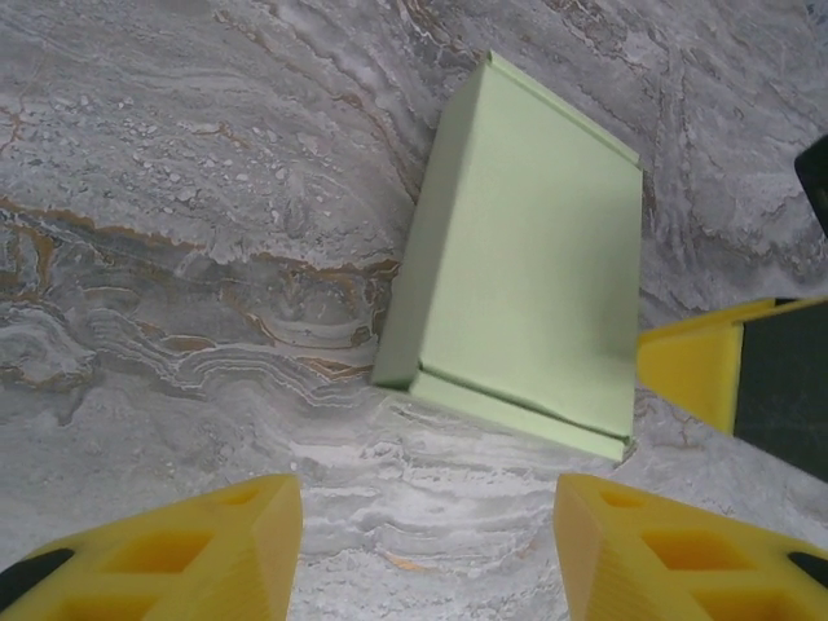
### What is the lateral distance, with direction, from the gripper tips to the paper box at pixel column 531, row 283? [meters] A rough figure will do.
Right by 0.04 m

### how far forward must the claw go to be level with the paper box at pixel column 531, row 283
[meters] A rough figure will do.
~0.12 m

